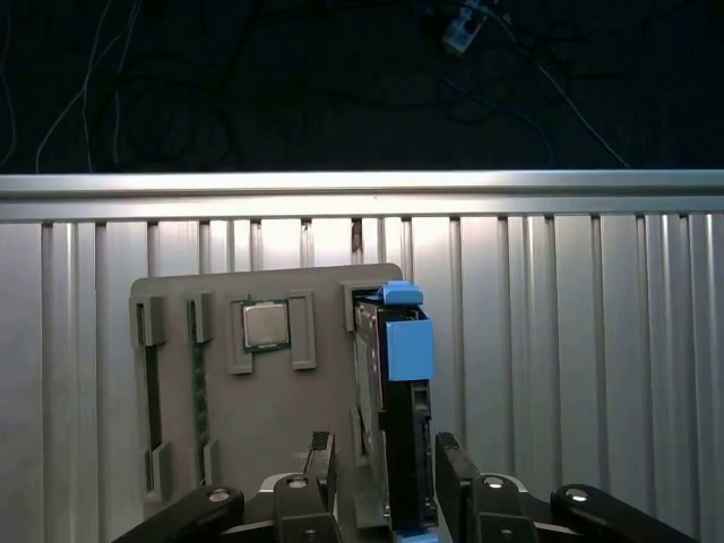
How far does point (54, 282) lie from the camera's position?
343 mm

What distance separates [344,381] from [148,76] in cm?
117.9

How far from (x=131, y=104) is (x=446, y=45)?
2.844 feet

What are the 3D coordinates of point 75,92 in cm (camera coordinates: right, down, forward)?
(-76.1, -49.2, 117.4)

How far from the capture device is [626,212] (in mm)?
375

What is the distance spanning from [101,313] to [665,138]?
147.5 cm

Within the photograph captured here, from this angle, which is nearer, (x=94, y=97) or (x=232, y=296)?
(x=232, y=296)

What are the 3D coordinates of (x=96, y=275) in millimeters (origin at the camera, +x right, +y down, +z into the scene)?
(-207, -1, 346)

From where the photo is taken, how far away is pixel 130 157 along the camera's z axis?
1174 millimetres

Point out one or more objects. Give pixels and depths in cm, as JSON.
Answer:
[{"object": "chip", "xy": [263, 325], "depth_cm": 33.5}, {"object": "disk", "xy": [397, 436], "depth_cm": 19.9}]

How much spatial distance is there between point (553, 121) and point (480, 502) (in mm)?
1348

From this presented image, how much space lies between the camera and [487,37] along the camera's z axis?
4.057 ft

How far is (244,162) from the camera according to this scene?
1191 millimetres

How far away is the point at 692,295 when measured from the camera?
379mm

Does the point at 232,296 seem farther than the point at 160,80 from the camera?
No

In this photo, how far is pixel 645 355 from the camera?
37.4 cm

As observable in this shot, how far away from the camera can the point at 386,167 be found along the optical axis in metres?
1.22
